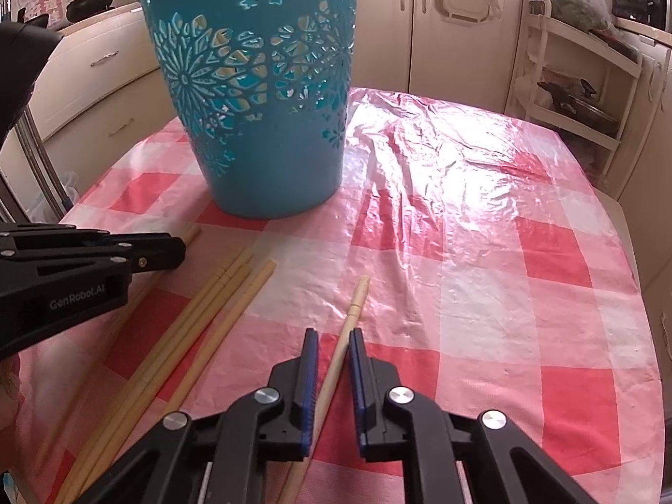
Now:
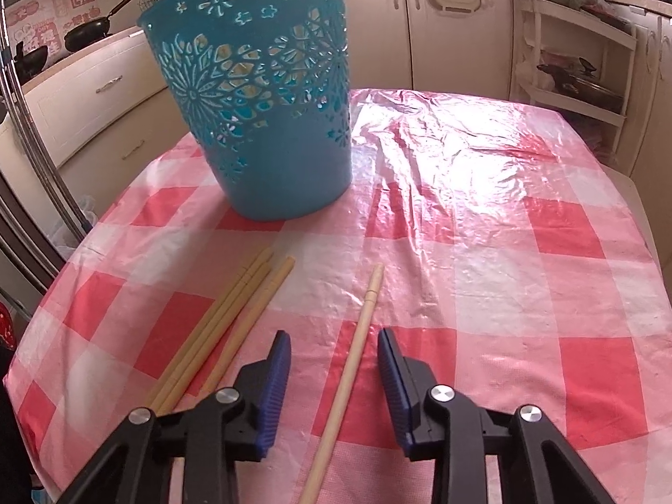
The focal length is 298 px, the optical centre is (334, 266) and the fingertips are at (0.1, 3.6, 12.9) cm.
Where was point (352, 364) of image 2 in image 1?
[331, 379]
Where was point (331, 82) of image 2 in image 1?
[332, 80]
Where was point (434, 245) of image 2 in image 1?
[422, 260]
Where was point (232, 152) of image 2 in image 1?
[220, 143]
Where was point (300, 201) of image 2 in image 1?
[286, 201]
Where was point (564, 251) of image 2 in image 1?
[552, 277]
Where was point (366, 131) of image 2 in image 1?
[360, 132]
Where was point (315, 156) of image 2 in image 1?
[306, 155]
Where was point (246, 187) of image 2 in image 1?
[231, 181]
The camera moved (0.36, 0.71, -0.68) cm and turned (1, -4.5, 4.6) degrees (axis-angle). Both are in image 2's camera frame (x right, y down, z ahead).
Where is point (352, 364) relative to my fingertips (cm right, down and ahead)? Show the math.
Match in image 1: (331, 379)
Lens distortion: too large to triangulate
Depth ≈ 12.3 cm
Right of the camera ≈ 0.7 cm
Down from the camera ≈ 4.2 cm
Offset = (right, down, depth) − fingertips = (0.7, 4.2, 12.3) − (0.1, 3.6, 12.9) = (0.6, 0.6, -0.6) cm
Between the fingers? yes
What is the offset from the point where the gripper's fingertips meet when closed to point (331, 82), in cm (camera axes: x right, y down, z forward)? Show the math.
Match in image 1: (332, 80)
Lens distortion: too large to triangulate
Depth ≈ 14.1 cm
Right of the camera ≈ -0.2 cm
Down from the camera ≈ -10.1 cm
Offset = (right, down, depth) − fingertips = (-0.2, -10.1, 14.1) − (0.1, 3.6, 12.9) = (-0.3, -13.7, 1.2) cm
Between the fingers? no
